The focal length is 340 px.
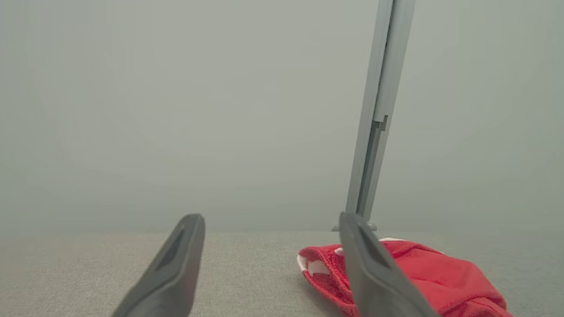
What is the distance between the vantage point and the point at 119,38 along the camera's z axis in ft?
2.102

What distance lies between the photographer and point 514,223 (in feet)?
2.970

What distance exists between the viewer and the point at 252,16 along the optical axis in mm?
676

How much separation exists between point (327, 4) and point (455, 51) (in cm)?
30.3

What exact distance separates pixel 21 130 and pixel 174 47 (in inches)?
13.25

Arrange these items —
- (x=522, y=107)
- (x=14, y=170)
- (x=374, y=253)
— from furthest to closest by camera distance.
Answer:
1. (x=522, y=107)
2. (x=14, y=170)
3. (x=374, y=253)

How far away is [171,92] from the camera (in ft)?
2.242

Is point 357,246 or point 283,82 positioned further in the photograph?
point 283,82

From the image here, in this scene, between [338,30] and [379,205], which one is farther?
[379,205]

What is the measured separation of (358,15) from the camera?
714 mm

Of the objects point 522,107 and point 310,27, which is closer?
point 310,27

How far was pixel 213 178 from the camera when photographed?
2.443ft

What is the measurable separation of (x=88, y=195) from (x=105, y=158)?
92mm

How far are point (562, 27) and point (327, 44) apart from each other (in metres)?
0.536

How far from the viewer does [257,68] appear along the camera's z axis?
703 millimetres

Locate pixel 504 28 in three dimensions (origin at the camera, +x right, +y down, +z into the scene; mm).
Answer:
(478, -279, 761)

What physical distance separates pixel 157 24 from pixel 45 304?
1.690 ft

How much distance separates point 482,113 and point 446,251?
0.483 meters

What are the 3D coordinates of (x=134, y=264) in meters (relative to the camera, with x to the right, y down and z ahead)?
(-0.173, 0.124, 0.384)

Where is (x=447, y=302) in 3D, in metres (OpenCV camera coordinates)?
(0.139, 0.121, 0.272)

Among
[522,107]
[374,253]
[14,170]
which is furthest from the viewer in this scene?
[522,107]

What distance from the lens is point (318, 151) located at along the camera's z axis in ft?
2.549

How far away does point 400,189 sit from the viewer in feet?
2.780
